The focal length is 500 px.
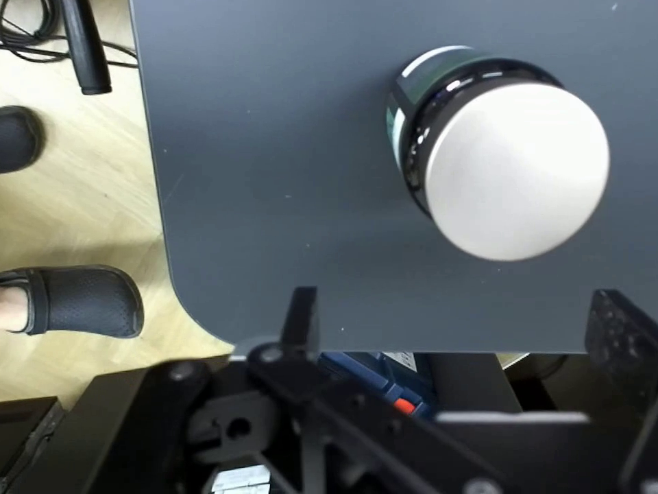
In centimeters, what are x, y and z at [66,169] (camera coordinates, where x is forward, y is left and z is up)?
(105.2, 52.5, 15.5)

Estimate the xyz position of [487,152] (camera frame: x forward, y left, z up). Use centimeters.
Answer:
(14.8, -4.8, 2.8)

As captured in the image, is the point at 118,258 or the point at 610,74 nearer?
the point at 610,74

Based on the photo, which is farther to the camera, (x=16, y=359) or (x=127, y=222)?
(x=16, y=359)

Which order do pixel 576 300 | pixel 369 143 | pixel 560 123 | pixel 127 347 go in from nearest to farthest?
pixel 560 123 < pixel 369 143 < pixel 576 300 < pixel 127 347

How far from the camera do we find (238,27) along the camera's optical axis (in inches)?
9.64

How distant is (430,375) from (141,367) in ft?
2.341

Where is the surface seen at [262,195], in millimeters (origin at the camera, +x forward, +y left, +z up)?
(280, 36, 28)

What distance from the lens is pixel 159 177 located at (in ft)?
0.906

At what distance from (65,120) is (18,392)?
713 millimetres

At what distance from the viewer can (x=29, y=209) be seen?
3.572 feet

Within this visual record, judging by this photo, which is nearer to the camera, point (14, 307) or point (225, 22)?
point (225, 22)

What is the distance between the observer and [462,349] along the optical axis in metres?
0.325

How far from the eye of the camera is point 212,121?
263mm

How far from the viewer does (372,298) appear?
0.307m

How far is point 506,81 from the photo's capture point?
0.145 m

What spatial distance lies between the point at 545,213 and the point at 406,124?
0.194 ft

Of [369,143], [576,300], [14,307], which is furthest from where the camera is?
[14,307]

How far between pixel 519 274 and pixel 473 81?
174 mm

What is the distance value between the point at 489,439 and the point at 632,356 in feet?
0.217

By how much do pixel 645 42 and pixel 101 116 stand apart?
3.219 feet

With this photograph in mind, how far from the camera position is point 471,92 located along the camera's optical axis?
0.491 feet

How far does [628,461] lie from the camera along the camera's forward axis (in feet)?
0.237
